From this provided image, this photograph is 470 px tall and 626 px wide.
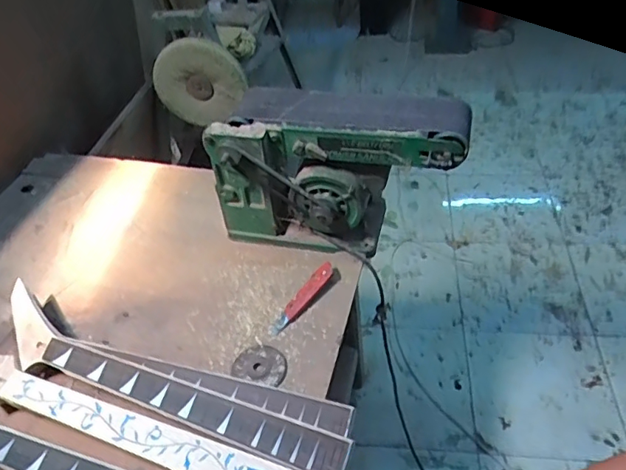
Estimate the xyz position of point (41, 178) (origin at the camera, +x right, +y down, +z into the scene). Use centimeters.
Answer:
(-64.2, -13.4, 124.7)

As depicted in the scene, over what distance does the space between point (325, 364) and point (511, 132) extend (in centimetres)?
166.3

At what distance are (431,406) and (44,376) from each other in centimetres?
104.4

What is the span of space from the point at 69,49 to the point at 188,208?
25.11 inches

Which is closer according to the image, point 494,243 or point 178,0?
point 494,243

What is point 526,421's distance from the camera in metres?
1.441

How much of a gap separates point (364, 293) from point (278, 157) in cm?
83.7

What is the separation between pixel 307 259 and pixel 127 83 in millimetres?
1068

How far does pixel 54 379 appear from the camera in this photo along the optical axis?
841 mm

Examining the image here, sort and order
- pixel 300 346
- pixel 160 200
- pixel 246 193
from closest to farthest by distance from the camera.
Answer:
pixel 300 346, pixel 246 193, pixel 160 200

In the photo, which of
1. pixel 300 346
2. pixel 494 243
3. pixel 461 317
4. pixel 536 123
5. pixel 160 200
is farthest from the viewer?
pixel 536 123

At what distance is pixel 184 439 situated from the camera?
73.7 cm

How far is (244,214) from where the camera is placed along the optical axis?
3.308 feet

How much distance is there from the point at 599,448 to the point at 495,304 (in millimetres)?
497

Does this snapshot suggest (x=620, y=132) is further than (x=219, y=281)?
Yes

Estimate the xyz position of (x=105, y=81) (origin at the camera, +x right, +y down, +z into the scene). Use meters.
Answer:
(-0.620, -0.458, 1.577)

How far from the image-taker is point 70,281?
102.5cm

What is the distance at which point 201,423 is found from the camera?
0.742 m

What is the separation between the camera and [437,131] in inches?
31.58

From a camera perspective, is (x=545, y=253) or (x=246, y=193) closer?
(x=246, y=193)

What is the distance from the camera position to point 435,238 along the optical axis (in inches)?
75.35

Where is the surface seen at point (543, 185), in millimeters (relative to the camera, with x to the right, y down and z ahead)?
(886, -191, 2023)

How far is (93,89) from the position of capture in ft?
4.949
